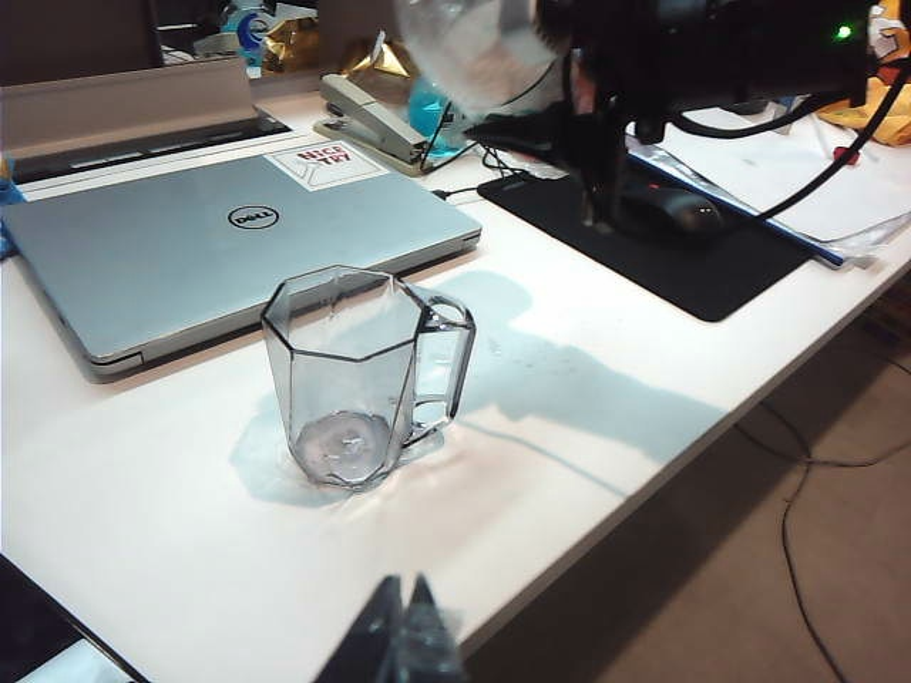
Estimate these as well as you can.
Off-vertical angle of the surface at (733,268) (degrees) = 90°
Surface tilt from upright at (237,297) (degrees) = 88°
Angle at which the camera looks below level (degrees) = 38°
